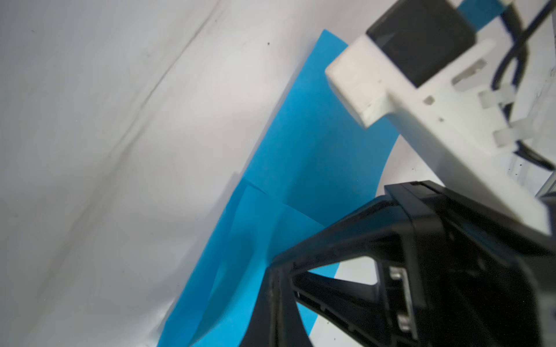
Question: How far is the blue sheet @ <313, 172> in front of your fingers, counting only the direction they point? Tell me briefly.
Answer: 5.7cm or so.

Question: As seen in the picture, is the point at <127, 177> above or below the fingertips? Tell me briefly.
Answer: The point at <127, 177> appears above the fingertips in the picture.

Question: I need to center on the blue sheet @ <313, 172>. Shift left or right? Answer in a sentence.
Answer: It's right for the blue sheet @ <313, 172>.

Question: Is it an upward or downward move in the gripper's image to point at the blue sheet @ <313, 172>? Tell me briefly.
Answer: Up, toward the blue sheet @ <313, 172>.

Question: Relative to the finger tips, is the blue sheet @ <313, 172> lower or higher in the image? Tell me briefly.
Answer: In the image, the blue sheet @ <313, 172> appears higher than the finger tips.

